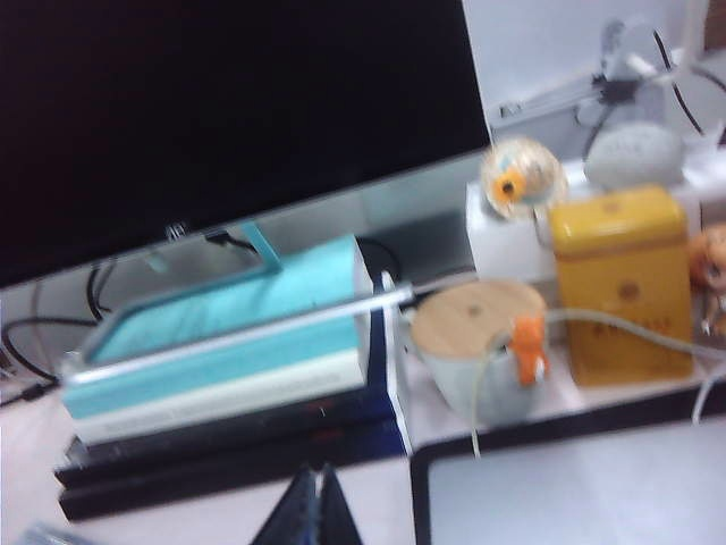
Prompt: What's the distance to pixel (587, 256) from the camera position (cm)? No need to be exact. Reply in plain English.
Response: Somewhere near 35 cm.

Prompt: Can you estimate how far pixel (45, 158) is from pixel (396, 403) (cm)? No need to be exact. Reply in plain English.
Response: Just about 33 cm.

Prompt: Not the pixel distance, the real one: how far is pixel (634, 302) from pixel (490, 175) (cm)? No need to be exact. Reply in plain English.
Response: They're about 14 cm apart.

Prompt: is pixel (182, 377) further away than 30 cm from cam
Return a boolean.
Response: True

